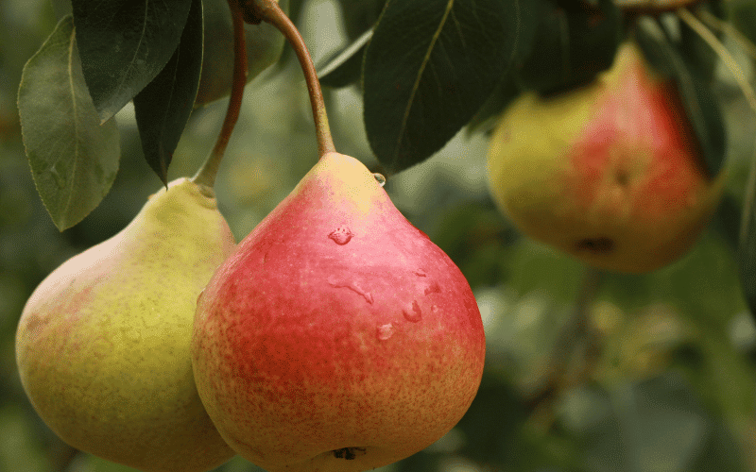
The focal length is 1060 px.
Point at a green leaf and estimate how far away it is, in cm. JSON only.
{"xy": [65, 131], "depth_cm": 27.3}
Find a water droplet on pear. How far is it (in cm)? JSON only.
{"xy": [351, 286], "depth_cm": 22.0}
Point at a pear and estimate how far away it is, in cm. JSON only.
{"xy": [605, 170], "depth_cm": 35.7}
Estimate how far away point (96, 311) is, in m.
0.247
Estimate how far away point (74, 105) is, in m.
0.276
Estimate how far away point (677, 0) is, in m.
0.387
